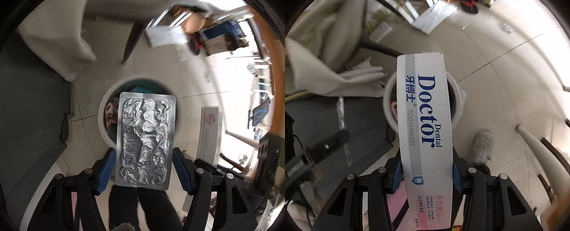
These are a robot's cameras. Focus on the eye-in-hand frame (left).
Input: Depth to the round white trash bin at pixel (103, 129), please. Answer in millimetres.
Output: 279 mm, roughly.
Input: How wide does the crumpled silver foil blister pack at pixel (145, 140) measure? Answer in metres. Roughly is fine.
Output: About 0.07 m across.
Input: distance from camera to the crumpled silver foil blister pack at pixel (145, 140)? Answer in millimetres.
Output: The crumpled silver foil blister pack at pixel (145, 140) sits about 133 mm away.
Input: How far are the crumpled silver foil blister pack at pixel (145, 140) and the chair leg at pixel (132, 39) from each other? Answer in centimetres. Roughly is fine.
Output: ~25 cm
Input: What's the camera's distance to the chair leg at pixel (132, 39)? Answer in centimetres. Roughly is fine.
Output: 23 cm, roughly.
